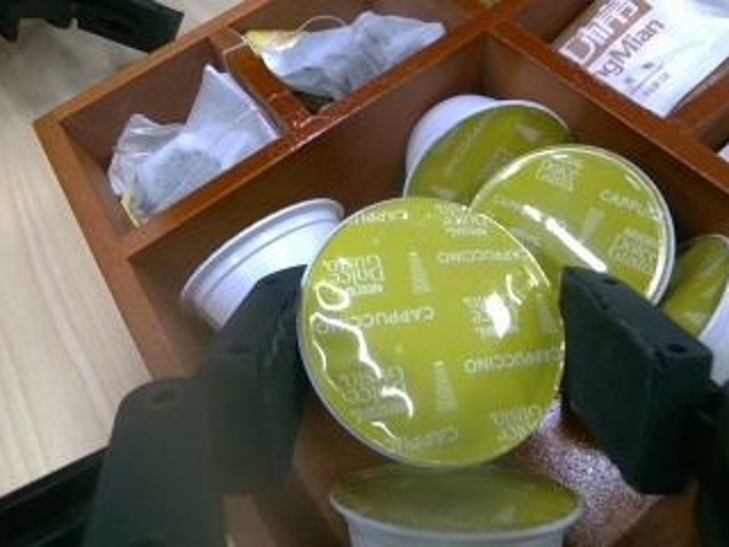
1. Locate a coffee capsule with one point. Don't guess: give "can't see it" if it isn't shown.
(431, 331)
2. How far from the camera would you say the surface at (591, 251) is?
11.6 centimetres
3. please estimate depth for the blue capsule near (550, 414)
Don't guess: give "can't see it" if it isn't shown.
can't see it
